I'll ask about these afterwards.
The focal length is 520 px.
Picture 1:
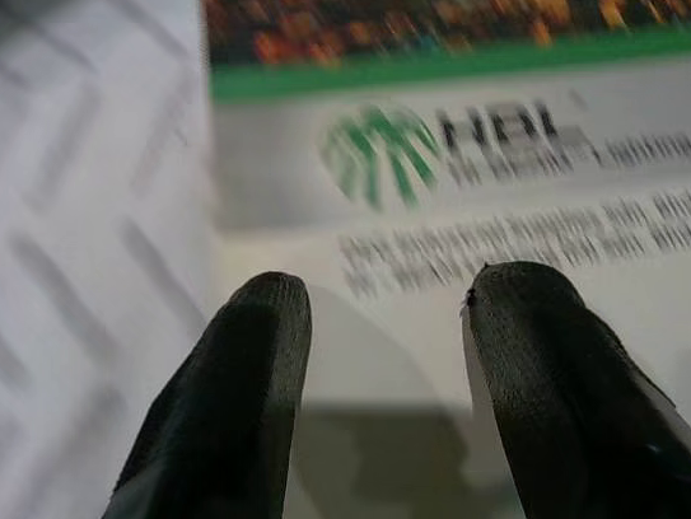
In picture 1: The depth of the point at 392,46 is 4.7 inches.
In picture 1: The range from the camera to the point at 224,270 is 4.1 inches.
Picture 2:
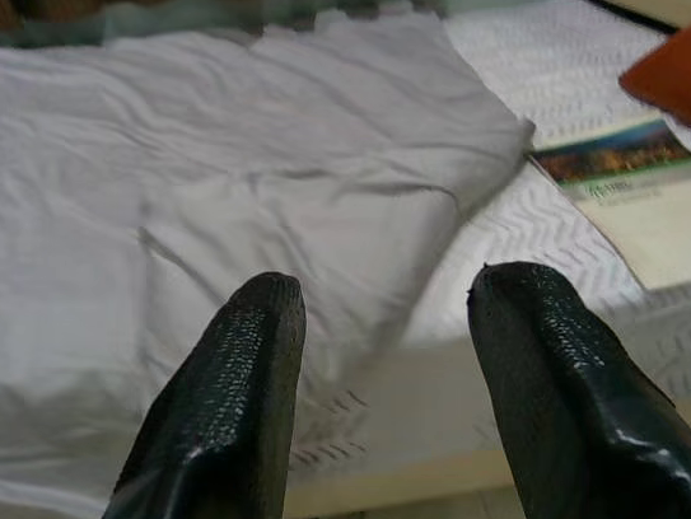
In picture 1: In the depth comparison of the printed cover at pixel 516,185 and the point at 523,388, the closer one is the point at 523,388.
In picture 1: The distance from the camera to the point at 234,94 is 4.6 inches.
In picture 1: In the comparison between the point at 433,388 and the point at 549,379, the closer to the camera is the point at 549,379.
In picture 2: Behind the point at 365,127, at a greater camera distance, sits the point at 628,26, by 9.9 inches.
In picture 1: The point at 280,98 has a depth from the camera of 4.6 inches.
